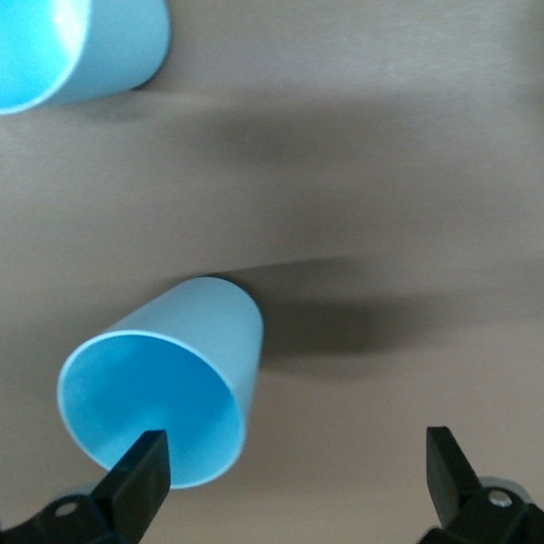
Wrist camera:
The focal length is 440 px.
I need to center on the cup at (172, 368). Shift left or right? left
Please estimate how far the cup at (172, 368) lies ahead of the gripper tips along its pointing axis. 75 mm
